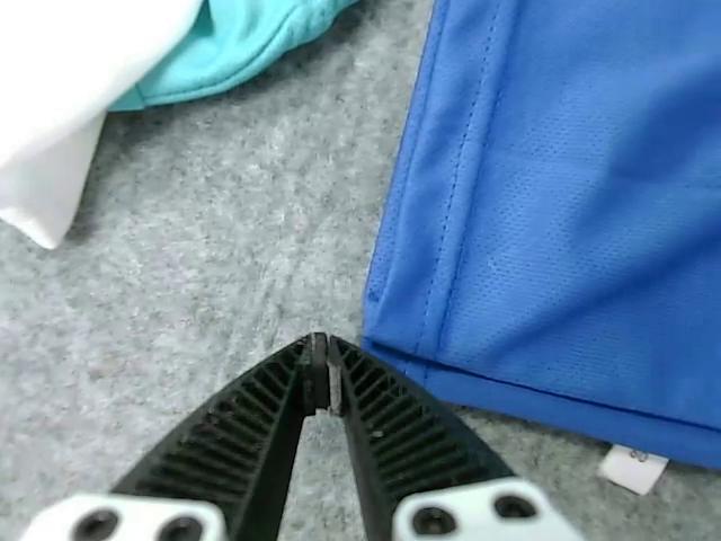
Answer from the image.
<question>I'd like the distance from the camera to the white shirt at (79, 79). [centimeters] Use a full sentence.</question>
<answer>The white shirt at (79, 79) is at a depth of 12.2 centimeters.</answer>
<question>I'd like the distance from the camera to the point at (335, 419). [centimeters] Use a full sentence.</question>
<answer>The point at (335, 419) is at a depth of 14.3 centimeters.</answer>
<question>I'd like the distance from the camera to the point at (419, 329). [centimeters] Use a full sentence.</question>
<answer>The point at (419, 329) is at a depth of 13.0 centimeters.</answer>
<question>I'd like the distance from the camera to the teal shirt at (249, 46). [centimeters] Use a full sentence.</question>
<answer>The teal shirt at (249, 46) is at a depth of 13.0 centimeters.</answer>
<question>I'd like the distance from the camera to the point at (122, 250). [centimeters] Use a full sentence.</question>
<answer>The point at (122, 250) is at a depth of 15.0 centimeters.</answer>
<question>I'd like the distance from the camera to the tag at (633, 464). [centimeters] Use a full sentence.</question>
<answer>The tag at (633, 464) is at a depth of 13.4 centimeters.</answer>
